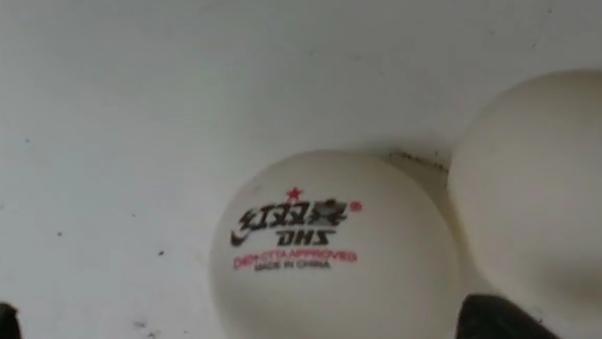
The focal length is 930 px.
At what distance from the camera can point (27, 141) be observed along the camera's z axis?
0.17 metres

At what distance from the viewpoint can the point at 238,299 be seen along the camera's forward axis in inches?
5.86

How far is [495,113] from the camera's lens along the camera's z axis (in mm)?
159

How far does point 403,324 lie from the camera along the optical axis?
5.82 inches

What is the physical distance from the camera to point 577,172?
0.508ft

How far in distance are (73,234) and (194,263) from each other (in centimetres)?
2.3

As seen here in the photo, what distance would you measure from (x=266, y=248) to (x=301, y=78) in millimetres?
43

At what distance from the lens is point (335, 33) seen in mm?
177

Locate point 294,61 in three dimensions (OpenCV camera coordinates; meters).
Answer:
(-0.001, -0.020, 0.177)

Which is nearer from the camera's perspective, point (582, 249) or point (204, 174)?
point (582, 249)

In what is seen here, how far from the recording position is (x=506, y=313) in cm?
11.3

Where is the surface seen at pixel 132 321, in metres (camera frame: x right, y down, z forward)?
(-0.031, 0.028, 0.174)

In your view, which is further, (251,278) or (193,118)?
(193,118)

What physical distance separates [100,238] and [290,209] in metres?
0.05

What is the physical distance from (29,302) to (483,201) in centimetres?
8.4

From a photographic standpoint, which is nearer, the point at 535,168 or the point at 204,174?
the point at 535,168

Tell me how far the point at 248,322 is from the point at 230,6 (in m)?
0.06

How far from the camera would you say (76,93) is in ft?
0.57

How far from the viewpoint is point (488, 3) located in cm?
17.9

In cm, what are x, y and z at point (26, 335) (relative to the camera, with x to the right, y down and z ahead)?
(-5.1, 3.1, 17.2)
